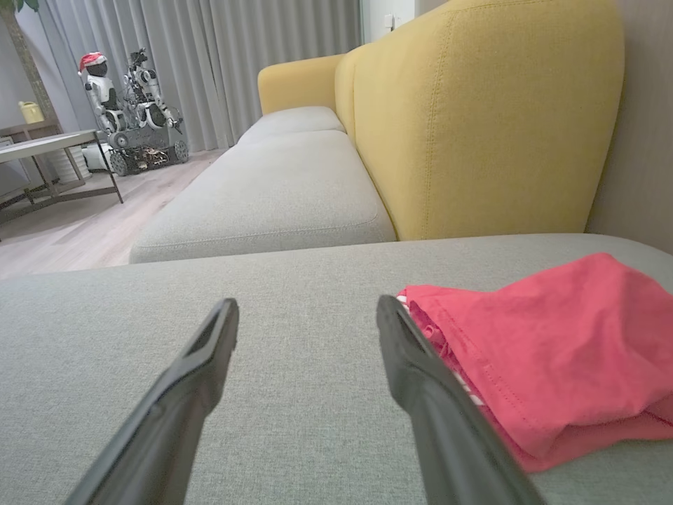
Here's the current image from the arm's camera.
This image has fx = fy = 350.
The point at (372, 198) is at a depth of 0.79 m.
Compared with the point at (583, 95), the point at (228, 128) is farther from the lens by 3.16 m.
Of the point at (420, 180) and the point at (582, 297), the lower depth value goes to the point at (582, 297).
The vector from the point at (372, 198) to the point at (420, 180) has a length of 0.18 m.
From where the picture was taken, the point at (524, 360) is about 0.23 m away.
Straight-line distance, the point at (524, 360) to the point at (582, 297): 0.08 m.
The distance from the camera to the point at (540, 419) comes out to 0.20 m.
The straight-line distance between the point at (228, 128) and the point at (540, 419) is 3.99 m.
